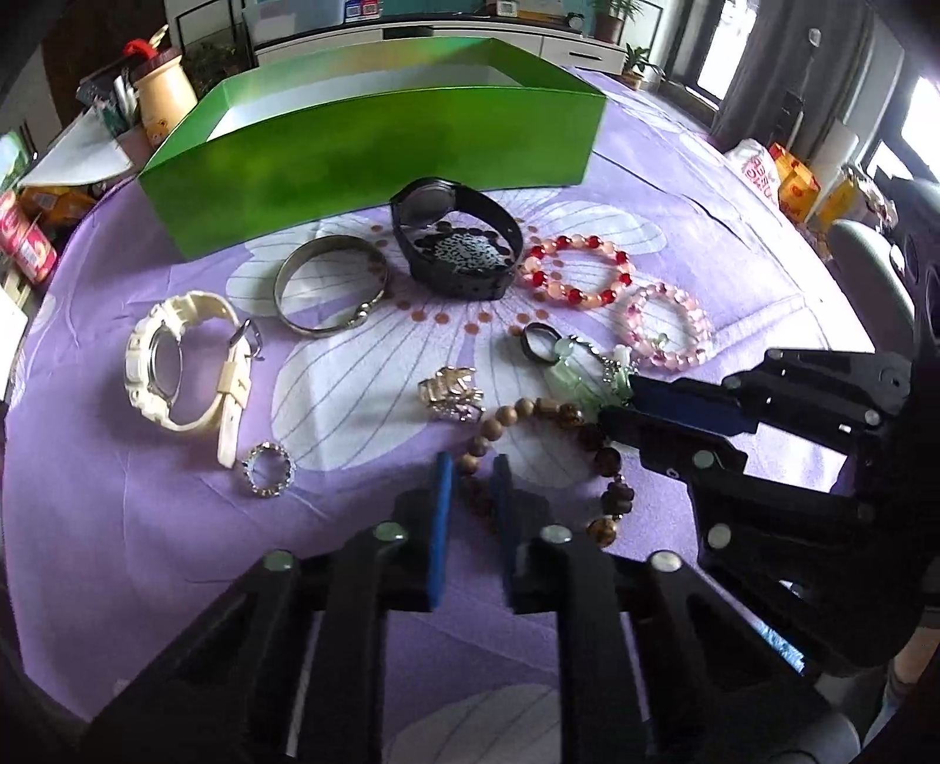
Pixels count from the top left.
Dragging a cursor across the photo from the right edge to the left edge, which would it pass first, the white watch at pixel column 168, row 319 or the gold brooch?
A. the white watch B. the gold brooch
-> B. the gold brooch
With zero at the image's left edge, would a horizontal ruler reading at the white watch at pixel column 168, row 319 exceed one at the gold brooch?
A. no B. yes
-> A. no
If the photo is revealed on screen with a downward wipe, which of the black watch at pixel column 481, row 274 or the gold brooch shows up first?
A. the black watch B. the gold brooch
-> A. the black watch
